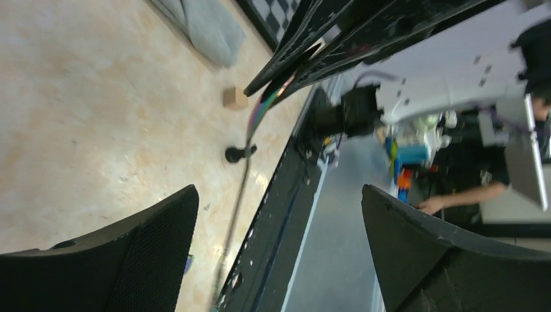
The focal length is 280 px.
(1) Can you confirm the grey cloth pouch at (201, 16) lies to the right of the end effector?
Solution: No
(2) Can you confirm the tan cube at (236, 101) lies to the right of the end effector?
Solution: No
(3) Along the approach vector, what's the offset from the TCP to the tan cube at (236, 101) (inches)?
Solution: 8.8 inches forward.
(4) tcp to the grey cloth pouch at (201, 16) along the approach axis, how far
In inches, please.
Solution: It's 11.0 inches.
